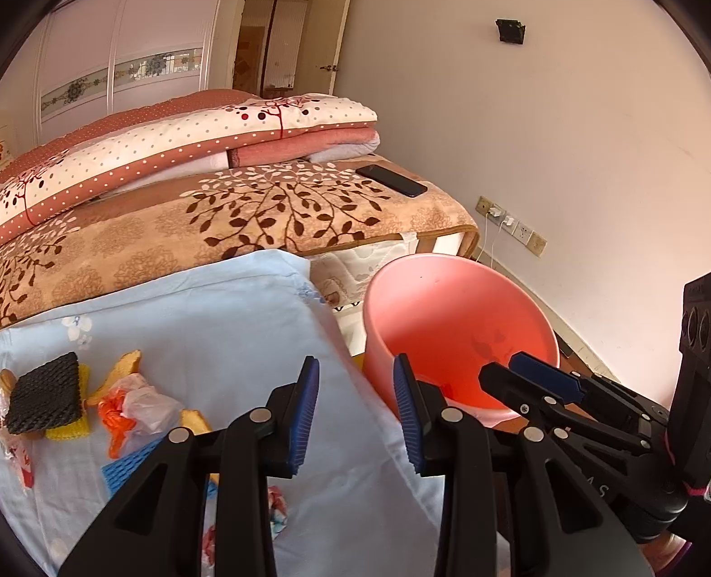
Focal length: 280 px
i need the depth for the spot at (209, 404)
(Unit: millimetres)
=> 189 millimetres
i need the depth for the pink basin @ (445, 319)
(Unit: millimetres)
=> 389 millimetres
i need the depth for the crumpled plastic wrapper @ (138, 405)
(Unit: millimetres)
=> 136 millimetres
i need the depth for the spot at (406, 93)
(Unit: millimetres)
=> 1468 millimetres
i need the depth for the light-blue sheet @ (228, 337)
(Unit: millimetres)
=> 241 millimetres
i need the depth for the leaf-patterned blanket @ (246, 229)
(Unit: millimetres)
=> 371 millimetres
